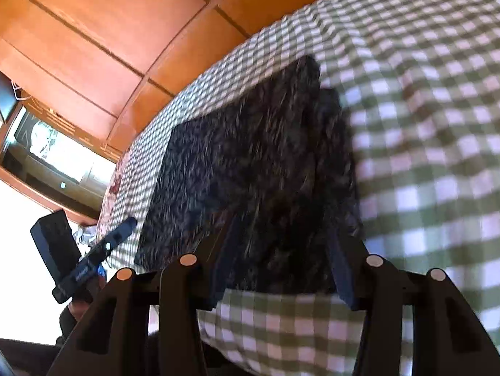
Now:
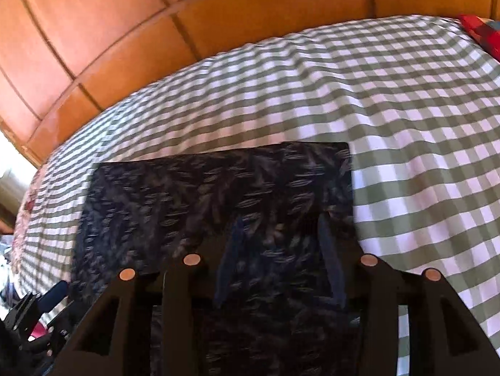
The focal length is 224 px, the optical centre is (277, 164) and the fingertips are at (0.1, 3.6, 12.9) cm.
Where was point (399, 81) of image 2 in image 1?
[401, 18]
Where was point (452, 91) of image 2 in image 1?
[450, 16]
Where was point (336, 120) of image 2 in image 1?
[342, 58]
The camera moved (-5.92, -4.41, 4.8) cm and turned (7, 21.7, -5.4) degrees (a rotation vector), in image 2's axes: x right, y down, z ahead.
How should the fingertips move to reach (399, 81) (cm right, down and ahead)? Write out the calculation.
In image 1: (401, 18)
Lens distortion: too large to triangulate
Estimated depth ≈ 20.4 cm
Right of the camera ≈ 13.2 cm
Down from the camera ≈ -9.0 cm
From the fingertips = (right, down, depth) - fingertips = (13.2, -9.0, 20.4) - (0.1, 3.6, 12.9) = (13.1, -12.6, 7.5) cm
Between the fingers? no
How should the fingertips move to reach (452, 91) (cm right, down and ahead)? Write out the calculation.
In image 1: (450, 16)
Lens distortion: too large to triangulate
Estimated depth ≈ 17.5 cm
Right of the camera ≈ 18.7 cm
Down from the camera ≈ -7.8 cm
From the fingertips = (right, down, depth) - fingertips = (18.7, -7.8, 17.5) - (0.1, 3.6, 12.9) = (18.6, -11.4, 4.6) cm
Between the fingers? no
